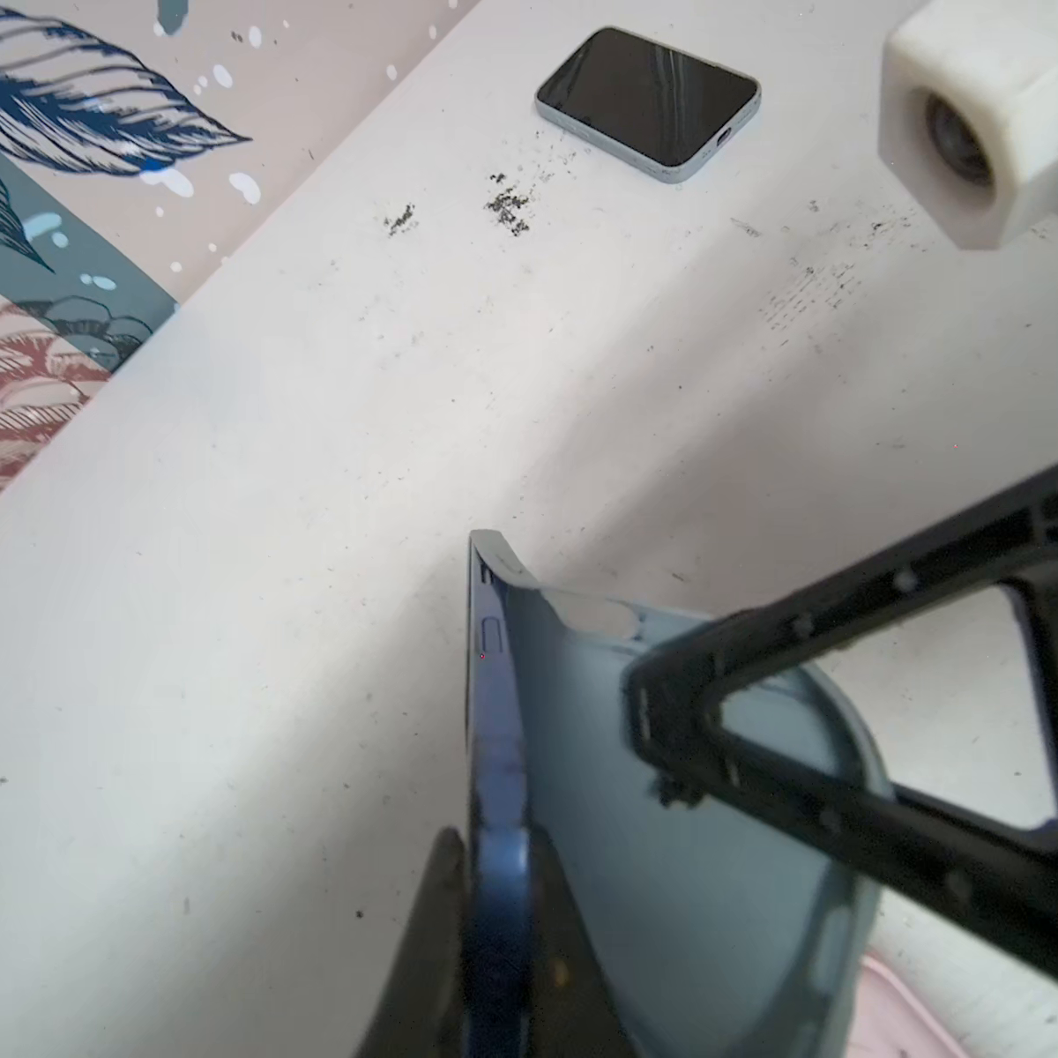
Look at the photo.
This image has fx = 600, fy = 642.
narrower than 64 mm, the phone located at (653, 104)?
no
